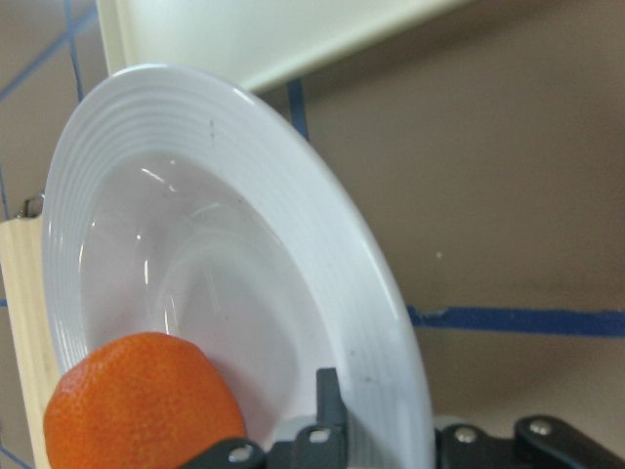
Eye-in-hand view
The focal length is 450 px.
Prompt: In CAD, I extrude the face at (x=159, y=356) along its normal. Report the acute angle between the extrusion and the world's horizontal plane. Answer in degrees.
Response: 3°

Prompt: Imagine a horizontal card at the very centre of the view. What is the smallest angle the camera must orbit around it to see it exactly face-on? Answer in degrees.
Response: 40°

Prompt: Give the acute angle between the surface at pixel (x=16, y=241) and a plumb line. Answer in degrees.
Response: 87°

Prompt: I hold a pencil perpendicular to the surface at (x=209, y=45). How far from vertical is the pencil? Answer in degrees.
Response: 0°

